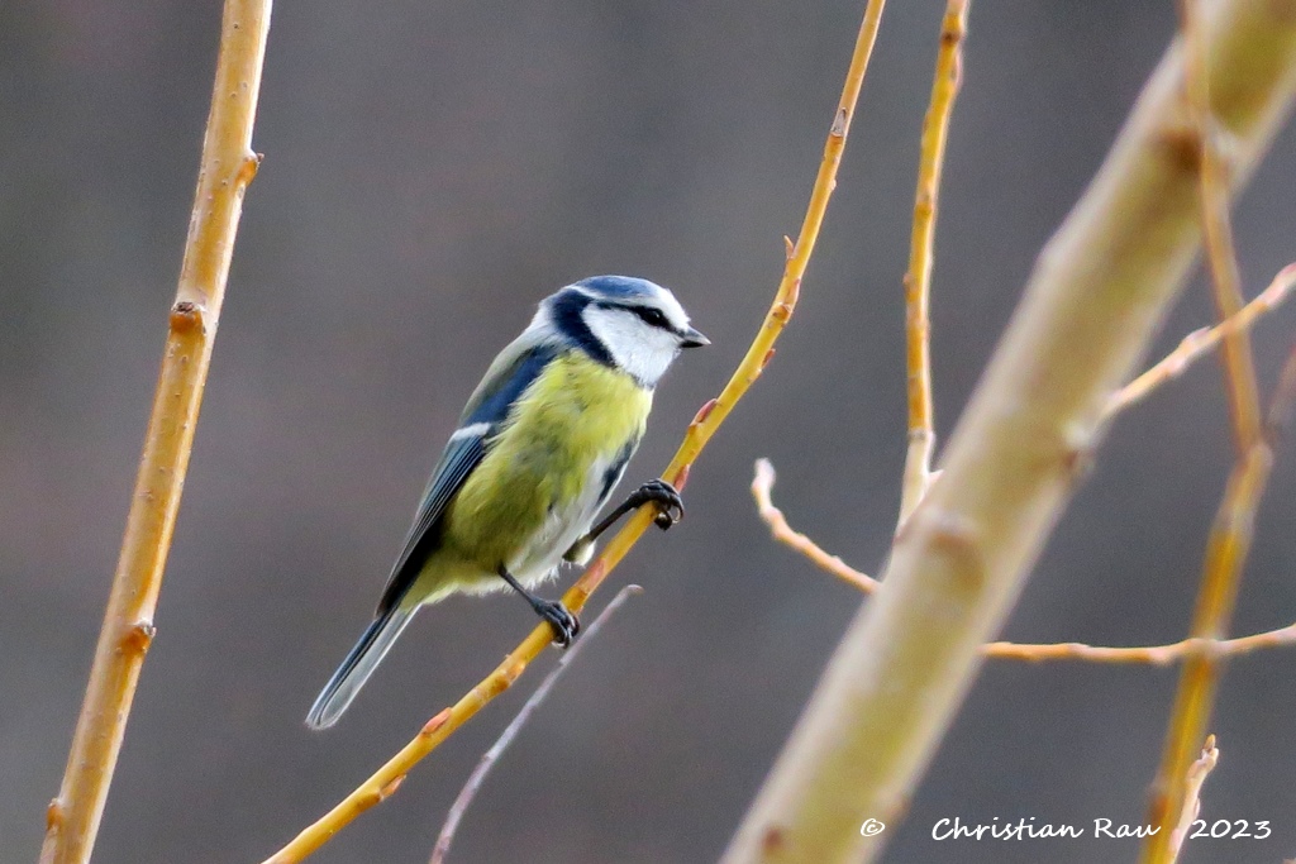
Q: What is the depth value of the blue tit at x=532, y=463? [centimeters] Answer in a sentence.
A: Measured from the camera, the blue tit at x=532, y=463 is 39.1 centimeters away.
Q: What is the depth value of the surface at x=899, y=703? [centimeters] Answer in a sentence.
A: Measured from the camera, the surface at x=899, y=703 is 19.0 centimeters away.
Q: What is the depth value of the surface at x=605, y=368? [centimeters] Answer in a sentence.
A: Measured from the camera, the surface at x=605, y=368 is 40.1 centimeters away.
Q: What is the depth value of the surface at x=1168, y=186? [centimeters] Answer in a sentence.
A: Measured from the camera, the surface at x=1168, y=186 is 18.8 centimeters away.
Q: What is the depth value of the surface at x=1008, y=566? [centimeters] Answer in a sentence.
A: Measured from the camera, the surface at x=1008, y=566 is 19.0 centimeters away.
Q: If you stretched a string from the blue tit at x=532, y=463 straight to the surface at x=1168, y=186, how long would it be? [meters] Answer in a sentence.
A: In the real scene, the blue tit at x=532, y=463 and the surface at x=1168, y=186 are separated by 0.218 meters, point to point.
